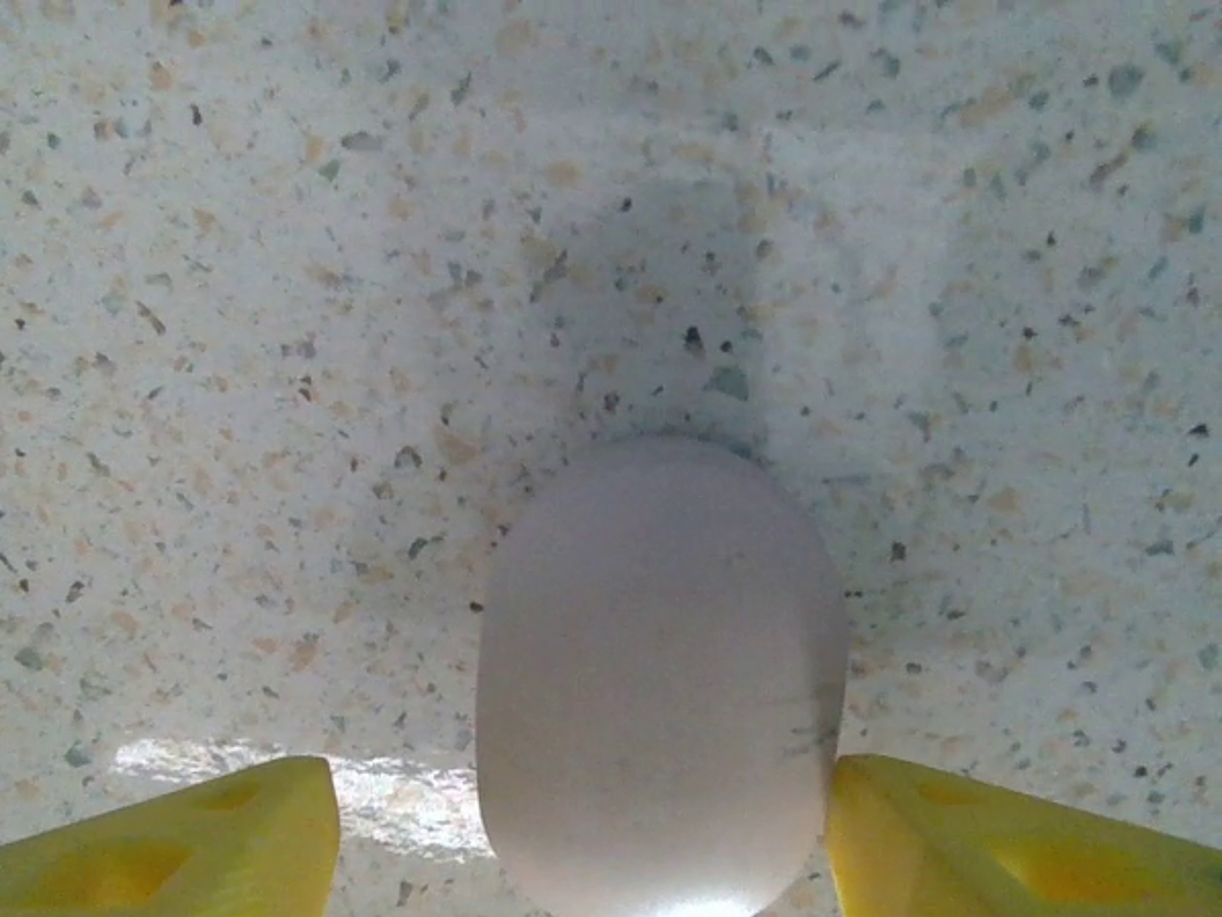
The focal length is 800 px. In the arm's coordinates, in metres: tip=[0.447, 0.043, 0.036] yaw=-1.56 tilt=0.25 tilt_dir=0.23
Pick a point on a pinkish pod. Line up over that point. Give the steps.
Pinkish pod: pixel (660, 656)
Spot straight below the gripper: (581, 797)
Gap right in the image ≈ 0.009 m
Gap up in the image ≈ 0.019 m
Image right, in the arm's axes = (cos(yaw), sin(yaw)) = (cos(-1.56), sin(-1.56)) = (0.011, -1.000)
Image up, in the arm's axes = (-sin(yaw), cos(yaw)) = (1.000, 0.011)
Move = gap right * image right + gap up * image up = 0.009 * (0.011, -1.000) + 0.019 * (1.000, 0.011) = (0.019, -0.009) m
Goal = tip + move = (0.447, 0.043) + (0.019, -0.009) = (0.466, 0.034) m
Length of the move = sqrt(0.019^2 + (-0.009)^2) = 0.021 m
Already lined up (within 0.02 m)? 0.021 >= 0.02, so no
